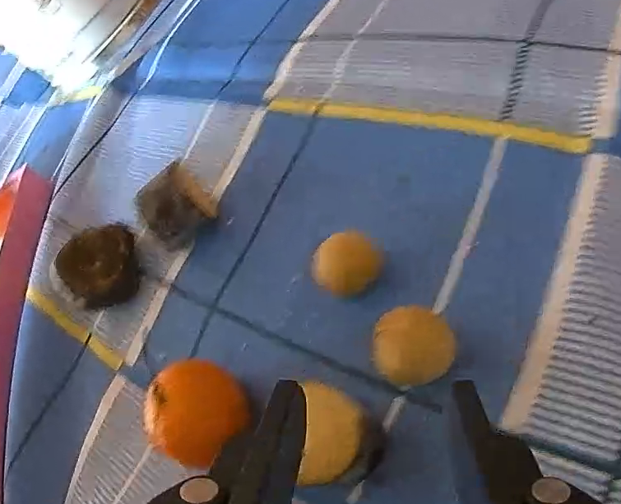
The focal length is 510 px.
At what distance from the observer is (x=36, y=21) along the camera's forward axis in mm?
378

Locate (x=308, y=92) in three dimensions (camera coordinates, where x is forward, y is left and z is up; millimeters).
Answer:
(257, 2, 84)

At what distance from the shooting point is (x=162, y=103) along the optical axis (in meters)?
0.32

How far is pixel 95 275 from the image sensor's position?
244 millimetres

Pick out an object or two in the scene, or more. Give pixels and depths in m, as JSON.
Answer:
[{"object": "dark round", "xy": [97, 265], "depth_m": 0.246}]

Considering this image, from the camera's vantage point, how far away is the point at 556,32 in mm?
194

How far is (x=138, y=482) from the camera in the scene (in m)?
0.20

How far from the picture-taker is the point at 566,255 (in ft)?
0.51

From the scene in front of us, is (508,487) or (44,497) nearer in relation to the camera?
(508,487)

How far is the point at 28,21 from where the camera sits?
376 millimetres

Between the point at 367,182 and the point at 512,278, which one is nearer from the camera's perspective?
the point at 512,278

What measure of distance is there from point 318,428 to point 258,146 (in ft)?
0.52

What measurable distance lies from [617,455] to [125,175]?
0.30m

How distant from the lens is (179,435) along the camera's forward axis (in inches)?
6.62

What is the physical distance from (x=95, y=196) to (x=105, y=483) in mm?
181

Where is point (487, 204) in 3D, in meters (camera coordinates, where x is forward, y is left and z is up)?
(0.181, -0.066, 0.018)

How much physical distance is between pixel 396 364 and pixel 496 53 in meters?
0.15
